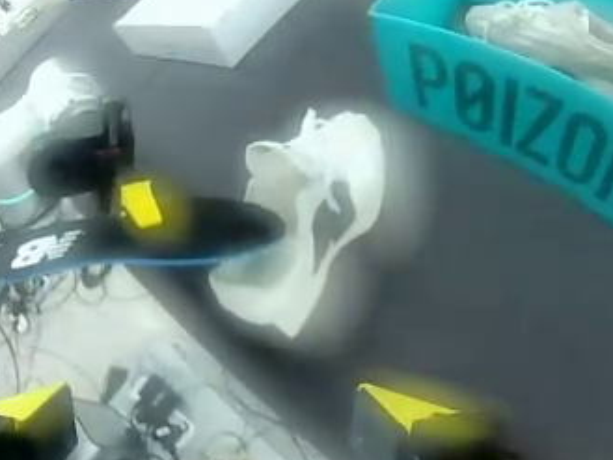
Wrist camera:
Operator: Given the spot at <138, 187> and the spot at <218, 274>, return the one closer to the camera.
Robot: The spot at <138, 187>.
Operator: Is it the case that the spot at <108, 444> lies farther from the camera than the spot at <43, 112>?
Robot: Yes.
Operator: Estimate the distance from the camera to the spot at <287, 56>. A rough figure will do.
Robot: Around 65 centimeters.
